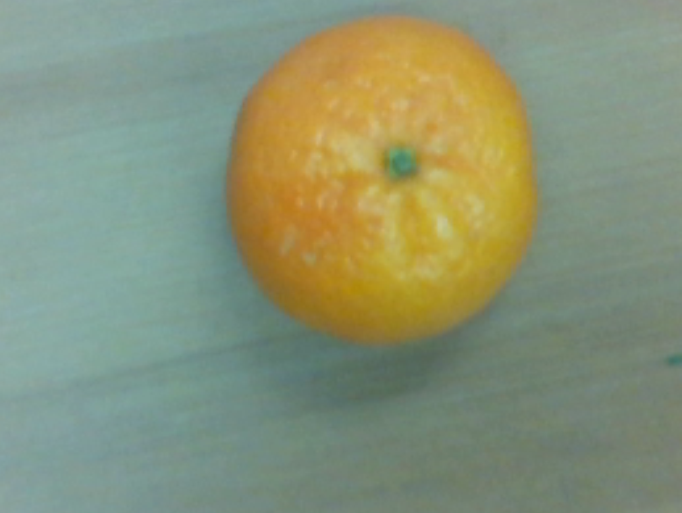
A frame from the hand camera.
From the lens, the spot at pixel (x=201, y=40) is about twenty-nine centimetres away.
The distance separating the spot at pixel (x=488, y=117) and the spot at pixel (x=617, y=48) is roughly five centimetres.
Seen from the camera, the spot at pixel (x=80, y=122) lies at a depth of twenty-nine centimetres.
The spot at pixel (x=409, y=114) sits twenty-five centimetres from the camera.
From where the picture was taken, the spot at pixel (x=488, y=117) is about twenty-six centimetres away.
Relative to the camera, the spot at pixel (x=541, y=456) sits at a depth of twenty-nine centimetres.
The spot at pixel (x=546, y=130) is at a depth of twenty-nine centimetres.
